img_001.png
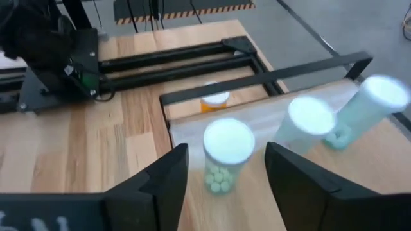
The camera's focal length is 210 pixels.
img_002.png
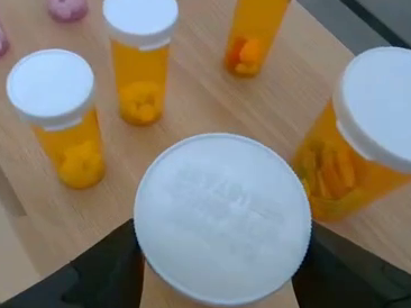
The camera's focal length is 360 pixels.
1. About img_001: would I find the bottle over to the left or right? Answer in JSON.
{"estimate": "right"}
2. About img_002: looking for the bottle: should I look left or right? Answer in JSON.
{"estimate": "left"}
